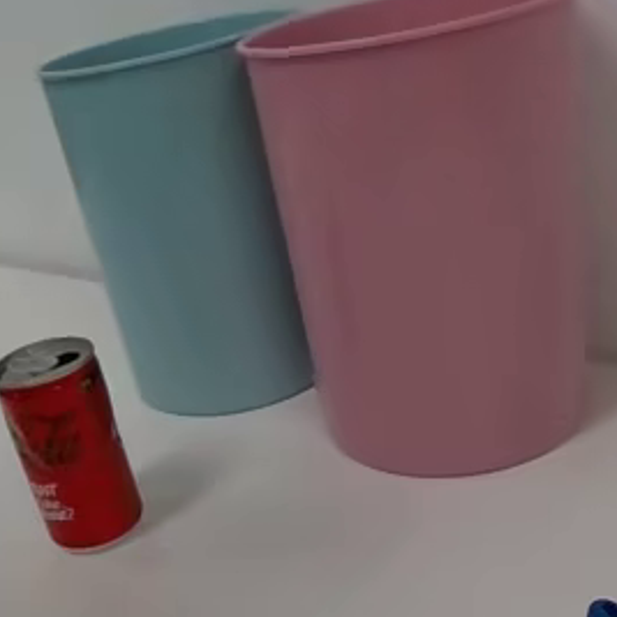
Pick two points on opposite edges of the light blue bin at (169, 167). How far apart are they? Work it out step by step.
True size ≈ 26.5 cm
Opposite edges: (156, 30), (251, 407)
Size in pixels = √((251 − 156)² + (407 − 30)²) = 389 px
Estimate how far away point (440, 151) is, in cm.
39.0
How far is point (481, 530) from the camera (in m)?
0.425
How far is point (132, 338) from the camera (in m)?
0.589
